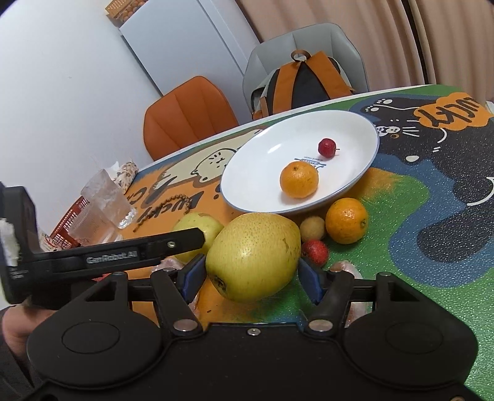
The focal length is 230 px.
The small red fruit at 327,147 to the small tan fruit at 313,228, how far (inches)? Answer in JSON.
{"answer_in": 4.8}
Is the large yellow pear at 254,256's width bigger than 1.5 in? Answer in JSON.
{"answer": true}
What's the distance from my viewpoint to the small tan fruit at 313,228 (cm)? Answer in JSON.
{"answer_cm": 20.1}
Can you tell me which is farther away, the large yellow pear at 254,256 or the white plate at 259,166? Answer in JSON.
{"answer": "white plate"}
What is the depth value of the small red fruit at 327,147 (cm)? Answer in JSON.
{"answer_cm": 27.3}
